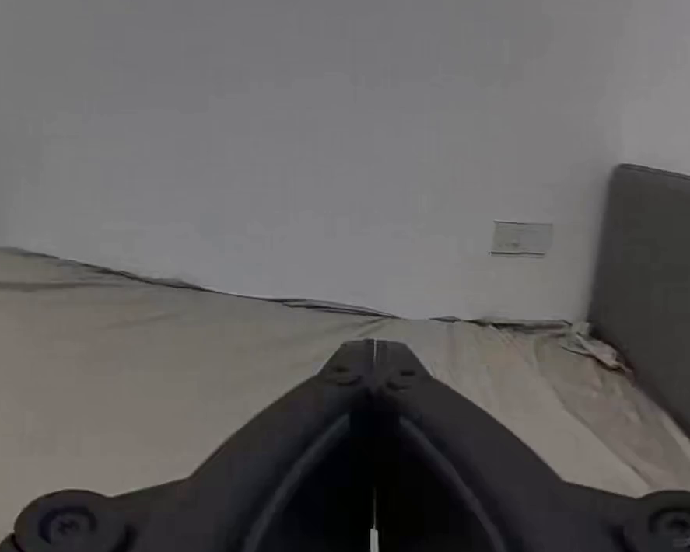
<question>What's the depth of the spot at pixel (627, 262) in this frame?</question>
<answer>about 100.3 cm</answer>
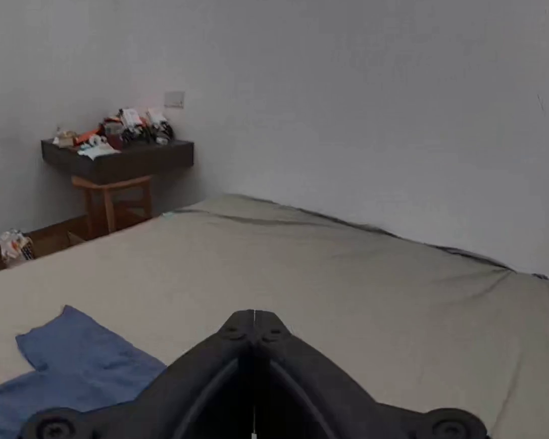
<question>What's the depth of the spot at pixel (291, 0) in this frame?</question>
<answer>about 103.0 cm</answer>
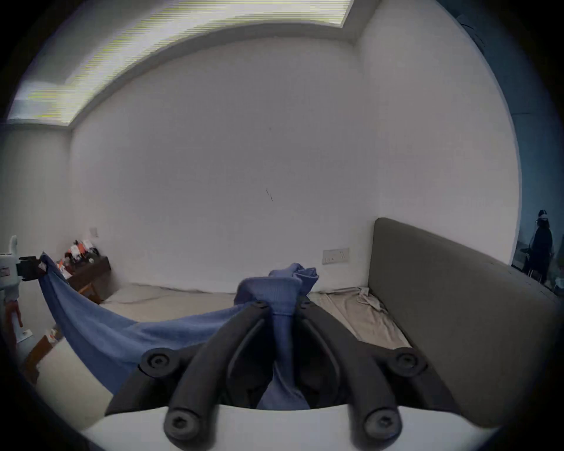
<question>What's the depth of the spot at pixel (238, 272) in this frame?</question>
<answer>about 102.7 cm</answer>
